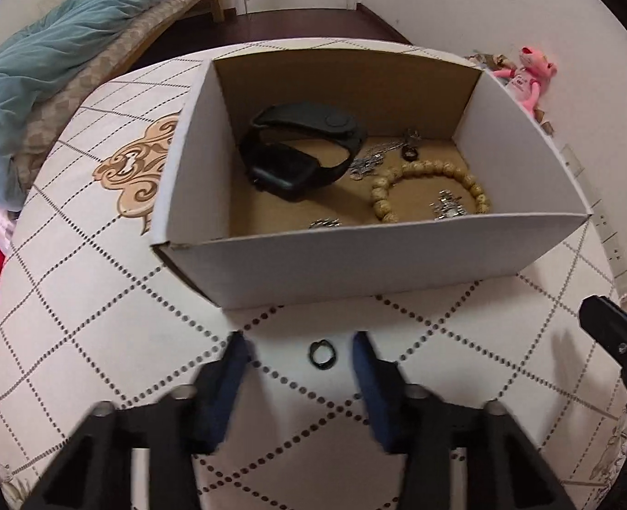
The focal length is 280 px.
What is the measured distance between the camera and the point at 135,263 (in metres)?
0.14

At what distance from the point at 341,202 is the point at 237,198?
2.40 inches

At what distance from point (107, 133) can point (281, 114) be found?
0.20m

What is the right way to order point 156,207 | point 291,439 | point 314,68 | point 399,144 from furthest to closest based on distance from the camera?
point 399,144 → point 314,68 → point 291,439 → point 156,207

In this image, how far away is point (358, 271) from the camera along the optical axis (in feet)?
0.33

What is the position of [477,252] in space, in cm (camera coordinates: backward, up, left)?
(-10.2, 0.1, -6.8)

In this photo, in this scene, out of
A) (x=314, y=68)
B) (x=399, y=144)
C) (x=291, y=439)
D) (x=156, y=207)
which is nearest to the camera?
(x=156, y=207)

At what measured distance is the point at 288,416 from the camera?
0.11m

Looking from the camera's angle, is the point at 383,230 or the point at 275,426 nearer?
the point at 383,230

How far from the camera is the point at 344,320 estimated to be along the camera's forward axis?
132mm

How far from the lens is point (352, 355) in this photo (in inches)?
4.65

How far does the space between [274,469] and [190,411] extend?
0.06 metres

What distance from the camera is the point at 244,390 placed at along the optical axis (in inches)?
4.55

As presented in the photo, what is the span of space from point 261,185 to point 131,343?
0.12m

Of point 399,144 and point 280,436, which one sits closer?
point 280,436

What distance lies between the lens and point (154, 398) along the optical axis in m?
0.11

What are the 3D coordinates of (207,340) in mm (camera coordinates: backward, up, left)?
(-125, -41, 51)

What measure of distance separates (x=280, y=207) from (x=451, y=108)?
0.14m

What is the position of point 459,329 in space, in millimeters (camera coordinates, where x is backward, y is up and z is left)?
(-130, -38, -78)

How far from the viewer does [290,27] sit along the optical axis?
1.33m

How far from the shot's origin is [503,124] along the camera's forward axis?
0.13 meters

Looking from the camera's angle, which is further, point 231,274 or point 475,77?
point 475,77

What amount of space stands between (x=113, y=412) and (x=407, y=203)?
0.569 feet
